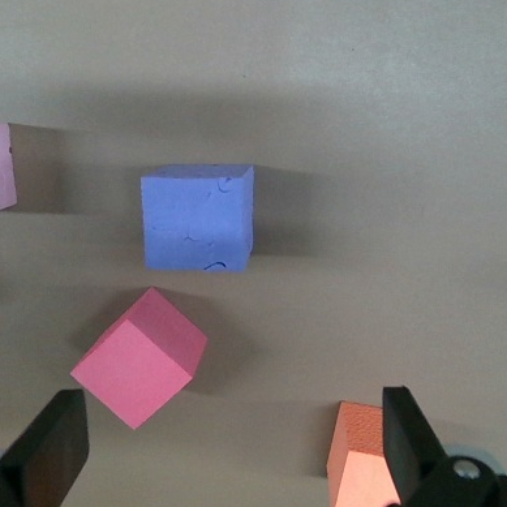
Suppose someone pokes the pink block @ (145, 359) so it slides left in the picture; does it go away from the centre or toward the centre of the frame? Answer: Away from the centre.
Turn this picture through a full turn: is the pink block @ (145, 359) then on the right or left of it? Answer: Left.
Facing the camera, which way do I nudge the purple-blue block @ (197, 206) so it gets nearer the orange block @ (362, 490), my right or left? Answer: Left.
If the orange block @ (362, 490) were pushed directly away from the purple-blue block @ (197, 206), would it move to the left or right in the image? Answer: Right.
